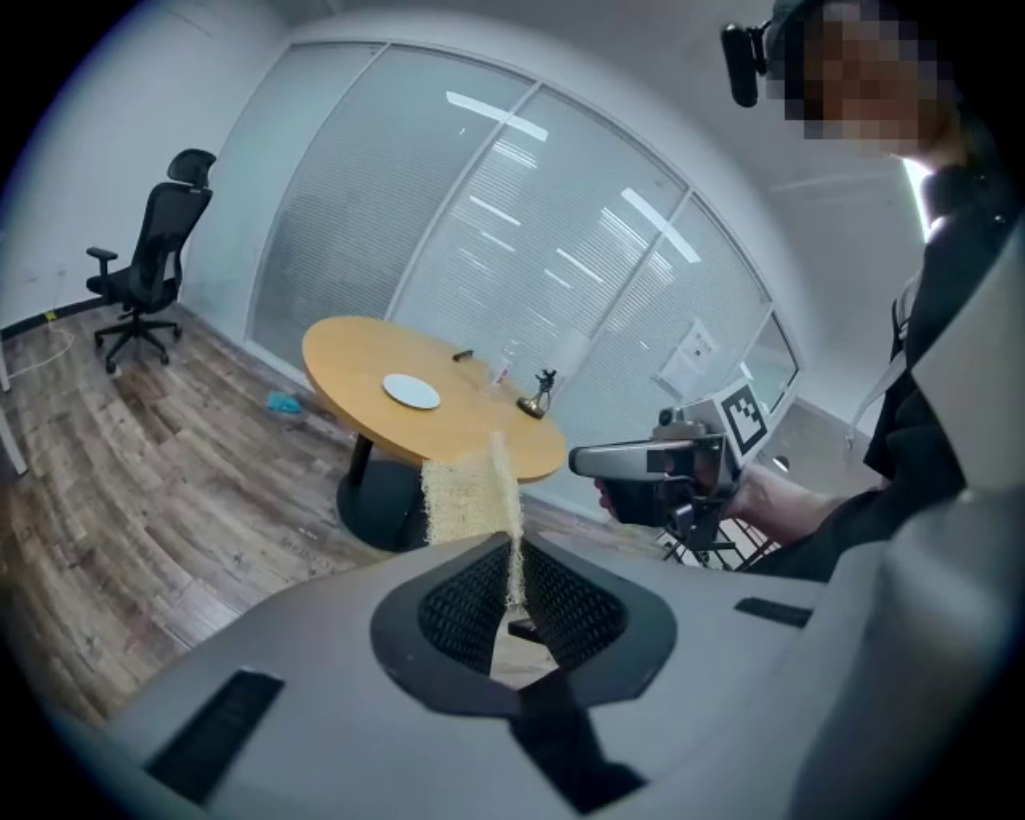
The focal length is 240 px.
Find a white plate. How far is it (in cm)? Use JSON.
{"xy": [412, 389], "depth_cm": 63.2}
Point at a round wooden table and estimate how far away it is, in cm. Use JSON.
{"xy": [481, 436], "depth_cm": 64.2}
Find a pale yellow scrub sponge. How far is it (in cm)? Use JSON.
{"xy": [465, 494], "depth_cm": 12.6}
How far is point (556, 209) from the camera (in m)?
1.118
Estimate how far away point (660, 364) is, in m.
1.487
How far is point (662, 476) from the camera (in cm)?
18.5
